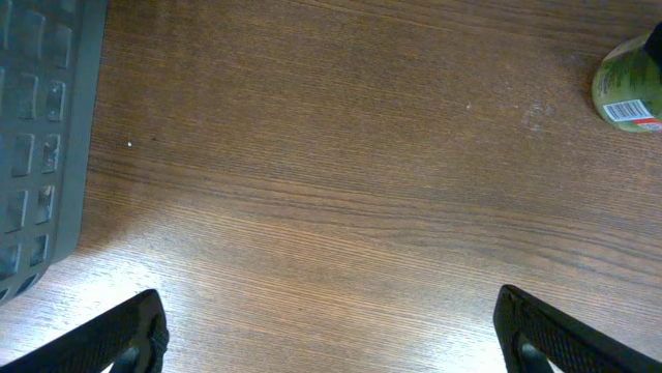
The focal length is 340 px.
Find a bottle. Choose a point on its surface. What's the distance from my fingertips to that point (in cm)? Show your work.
Where the fingertips would meet: pixel (328, 306), depth ≈ 9.5 cm
Bottle: pixel (631, 87), depth ≈ 20.9 cm
Forward = object depth - fingertip depth = 20.9 - 9.5 = 11.4 cm
Right of the fingertips ≈ 18.9 cm
Down from the fingertips ≈ -9.6 cm
Total distance = √(forward² + right² + down²) = √(11.4² + 18.9² + (-9.6)²) = 24.1 cm
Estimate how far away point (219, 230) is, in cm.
28.6
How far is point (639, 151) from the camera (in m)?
0.258
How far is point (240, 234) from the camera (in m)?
0.286
